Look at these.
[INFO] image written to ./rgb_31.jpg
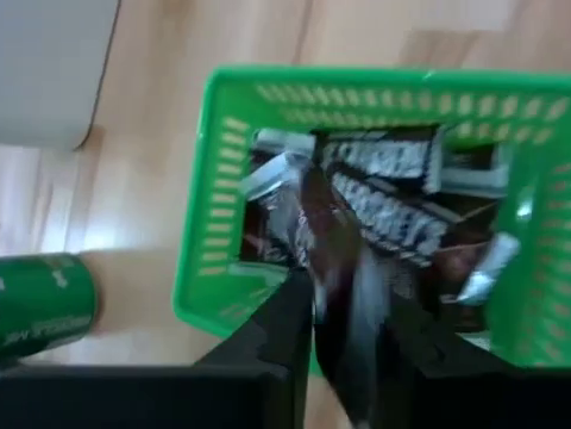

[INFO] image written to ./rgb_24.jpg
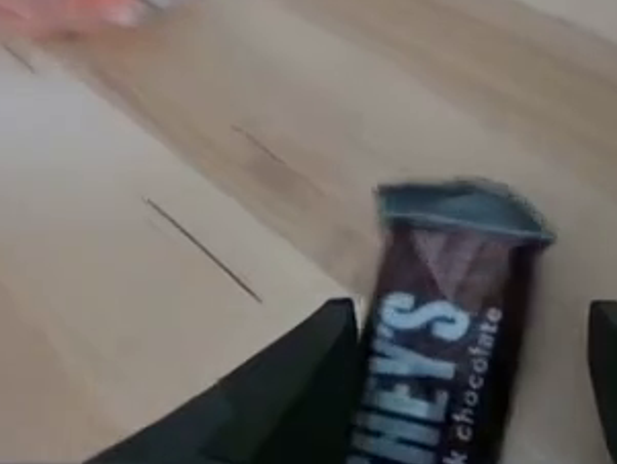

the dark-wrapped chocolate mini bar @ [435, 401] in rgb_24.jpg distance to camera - 100 millimeters
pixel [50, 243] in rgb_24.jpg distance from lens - 147 millimeters
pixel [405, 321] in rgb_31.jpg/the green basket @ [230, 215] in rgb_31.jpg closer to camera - pixel [405, 321] in rgb_31.jpg
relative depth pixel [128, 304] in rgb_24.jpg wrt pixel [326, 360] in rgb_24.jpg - 52 millimeters
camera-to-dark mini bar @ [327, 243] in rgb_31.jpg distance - 91 millimeters
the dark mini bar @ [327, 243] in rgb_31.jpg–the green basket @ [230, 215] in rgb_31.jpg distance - 103 millimeters
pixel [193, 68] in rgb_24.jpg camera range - 158 millimeters
